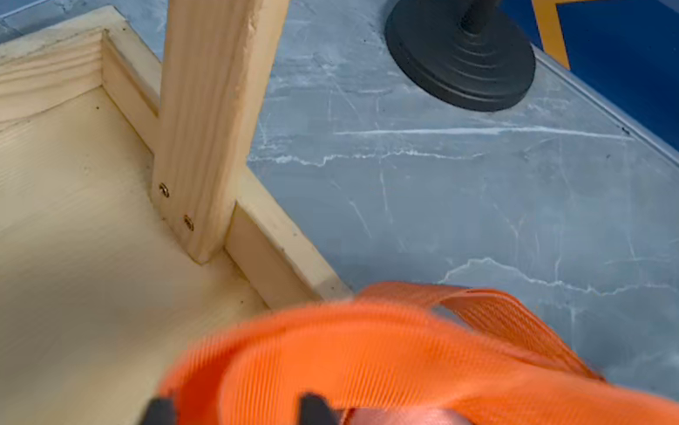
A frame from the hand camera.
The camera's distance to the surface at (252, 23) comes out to 18.2 cm.
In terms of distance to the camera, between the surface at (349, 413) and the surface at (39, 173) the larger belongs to the surface at (39, 173).
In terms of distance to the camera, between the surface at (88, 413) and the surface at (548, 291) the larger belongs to the surface at (548, 291).
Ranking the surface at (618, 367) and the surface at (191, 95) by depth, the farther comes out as the surface at (618, 367).
